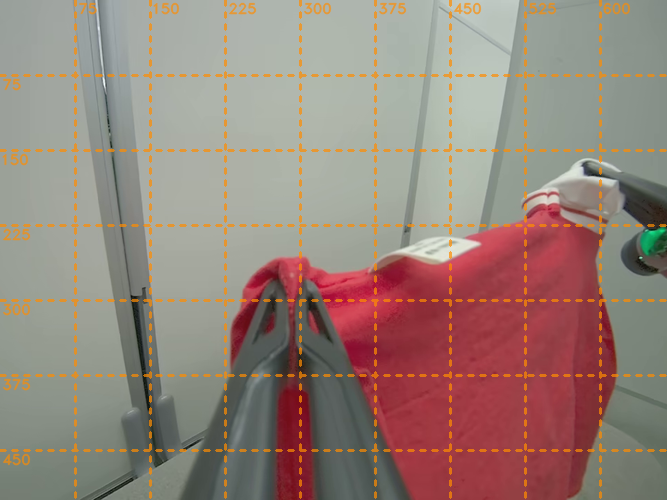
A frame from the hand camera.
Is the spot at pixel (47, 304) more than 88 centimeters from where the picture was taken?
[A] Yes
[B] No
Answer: B
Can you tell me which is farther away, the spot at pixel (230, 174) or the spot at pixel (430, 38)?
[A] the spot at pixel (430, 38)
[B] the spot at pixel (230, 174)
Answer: A
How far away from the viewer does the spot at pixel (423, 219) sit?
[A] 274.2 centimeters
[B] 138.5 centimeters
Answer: B
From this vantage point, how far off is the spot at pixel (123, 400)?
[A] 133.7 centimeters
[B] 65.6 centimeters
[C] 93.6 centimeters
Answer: B
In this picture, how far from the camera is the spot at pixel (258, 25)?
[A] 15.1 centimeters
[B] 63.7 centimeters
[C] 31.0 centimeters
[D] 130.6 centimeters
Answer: B
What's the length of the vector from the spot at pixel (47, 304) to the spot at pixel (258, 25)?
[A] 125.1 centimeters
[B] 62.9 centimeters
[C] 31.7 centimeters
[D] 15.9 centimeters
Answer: B
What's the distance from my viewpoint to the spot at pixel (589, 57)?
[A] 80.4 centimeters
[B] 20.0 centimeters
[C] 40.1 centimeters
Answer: A
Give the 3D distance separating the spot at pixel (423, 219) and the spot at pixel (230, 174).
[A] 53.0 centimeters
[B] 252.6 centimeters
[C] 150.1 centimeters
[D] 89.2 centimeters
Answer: D
